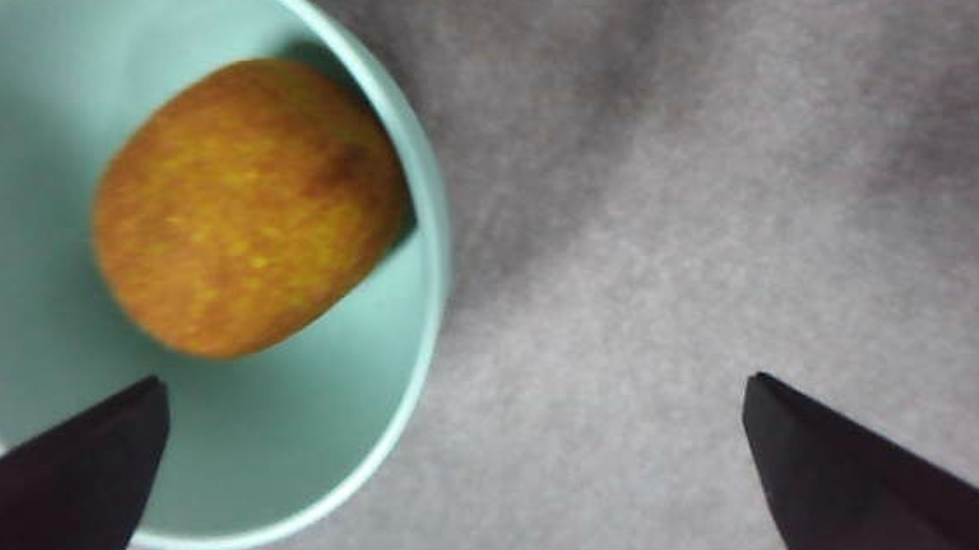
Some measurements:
sideways + vertical offset from gripper axis to the bowl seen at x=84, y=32
In centimeters, please. Reply in plain English. -> 8.1 cm to the left and 4.7 cm up, then it's aligned.
how far do I still have to push forward to be even with the bowl
In centimeters, please. Tell me briefly. -> 6.9 cm or so.
